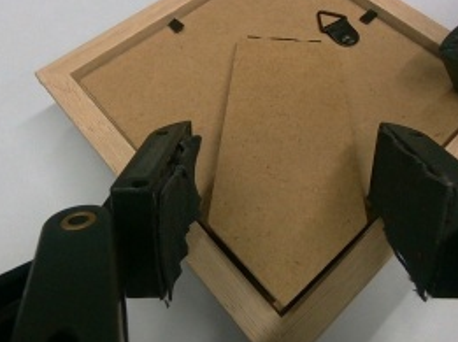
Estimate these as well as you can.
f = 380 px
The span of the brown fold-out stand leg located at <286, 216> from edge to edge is 3.6 cm.
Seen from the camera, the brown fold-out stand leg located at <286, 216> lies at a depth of 9.9 cm.
